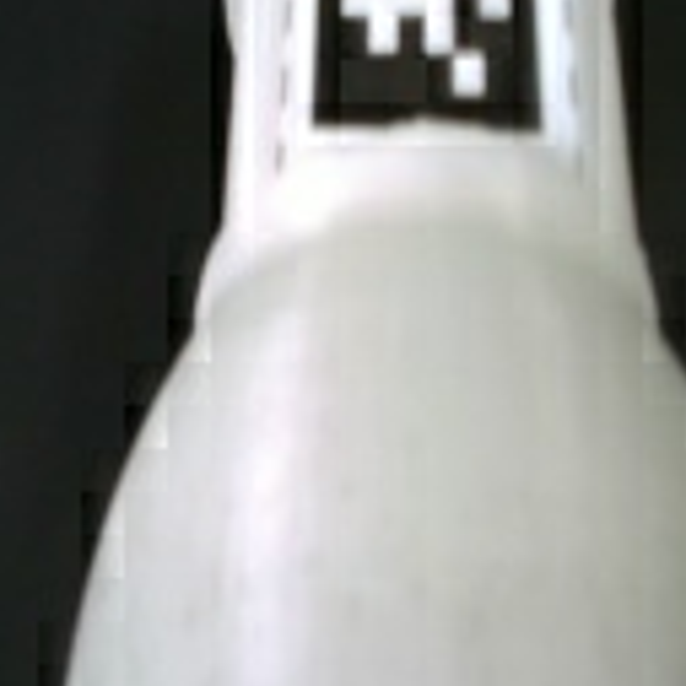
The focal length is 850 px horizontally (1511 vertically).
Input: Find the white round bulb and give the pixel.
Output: x=424, y=483
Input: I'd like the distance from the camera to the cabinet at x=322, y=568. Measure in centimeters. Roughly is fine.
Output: I don't see a cabinet.
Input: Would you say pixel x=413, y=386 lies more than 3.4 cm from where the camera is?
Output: yes
